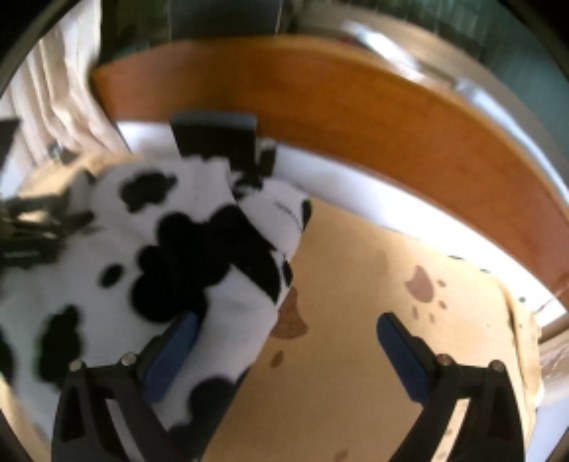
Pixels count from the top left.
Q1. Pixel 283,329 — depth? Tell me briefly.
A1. About 15.6 cm from the camera.

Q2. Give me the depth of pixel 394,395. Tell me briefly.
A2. Somewhere near 12.9 cm.

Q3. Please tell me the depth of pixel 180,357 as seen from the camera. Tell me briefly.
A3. The depth is 8.1 cm.

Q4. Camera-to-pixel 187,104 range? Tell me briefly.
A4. Around 19.5 cm.

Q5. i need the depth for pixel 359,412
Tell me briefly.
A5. It's 12.2 cm away.

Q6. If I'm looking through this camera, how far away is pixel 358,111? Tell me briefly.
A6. Somewhere near 14.9 cm.

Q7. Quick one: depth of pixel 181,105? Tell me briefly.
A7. That's 19.7 cm.

